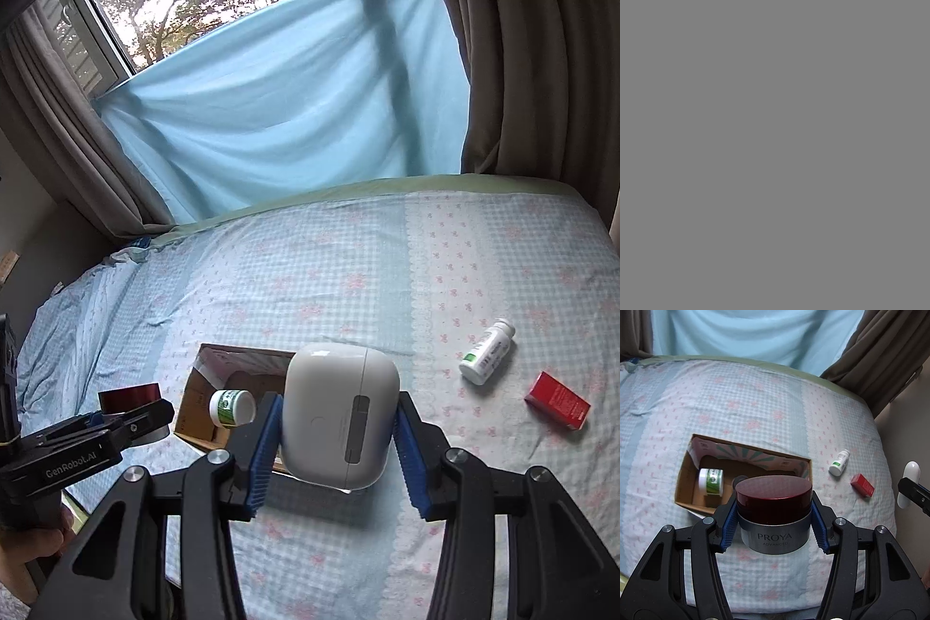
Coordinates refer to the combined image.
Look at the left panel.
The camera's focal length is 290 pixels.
The camera's distance to the red box at x=558, y=401 comes out to 30.8 centimeters.
The width of the white earbud case at x=341, y=413 is 4.0 centimeters.
The range from the camera to the white pill bottle at x=487, y=353 is 37.7 centimeters.
The estimated distance from the white pill bottle at x=487, y=353 to the red box at x=558, y=401 is 13.3 centimeters.
From the viewpoint of this photo, the white earbud case at x=341, y=413 is 9.5 centimeters away.
